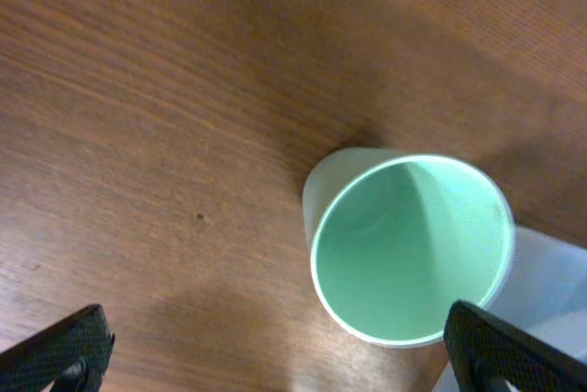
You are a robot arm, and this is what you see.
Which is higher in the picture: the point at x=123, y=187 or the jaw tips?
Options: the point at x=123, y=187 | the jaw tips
the point at x=123, y=187
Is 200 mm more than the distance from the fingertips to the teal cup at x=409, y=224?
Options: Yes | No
Yes
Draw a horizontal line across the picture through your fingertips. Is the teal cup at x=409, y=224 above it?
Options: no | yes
yes
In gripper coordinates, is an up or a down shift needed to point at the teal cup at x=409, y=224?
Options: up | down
down
